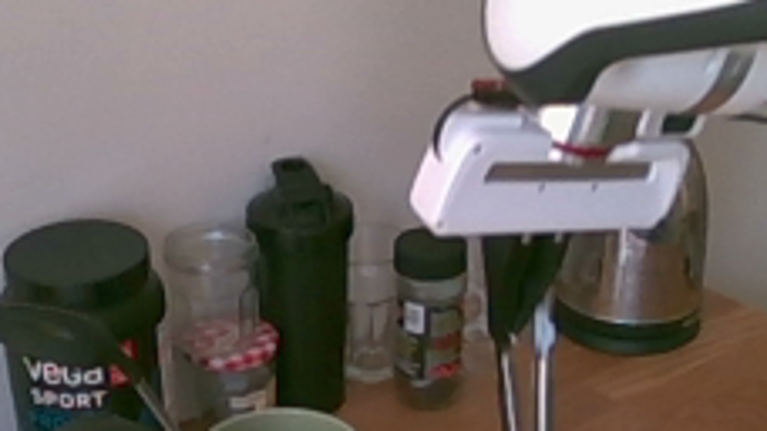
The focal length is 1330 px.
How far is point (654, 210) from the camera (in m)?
0.916
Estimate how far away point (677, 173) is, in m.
0.900
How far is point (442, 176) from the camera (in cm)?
82.3
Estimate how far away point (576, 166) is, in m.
0.865
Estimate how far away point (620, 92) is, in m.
0.703
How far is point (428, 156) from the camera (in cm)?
83.6
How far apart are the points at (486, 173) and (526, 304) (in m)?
0.131
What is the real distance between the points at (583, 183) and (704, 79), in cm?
17.3
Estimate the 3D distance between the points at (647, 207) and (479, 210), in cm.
14.0
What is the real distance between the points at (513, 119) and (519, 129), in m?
0.008
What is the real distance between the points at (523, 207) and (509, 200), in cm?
1.4
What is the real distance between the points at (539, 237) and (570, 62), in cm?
23.8
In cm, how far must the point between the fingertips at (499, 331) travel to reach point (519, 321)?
2.0
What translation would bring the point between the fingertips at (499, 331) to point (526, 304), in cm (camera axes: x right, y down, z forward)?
1.6, -1.9, -2.1
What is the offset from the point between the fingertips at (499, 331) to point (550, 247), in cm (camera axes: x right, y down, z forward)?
2.8, -5.7, -4.5
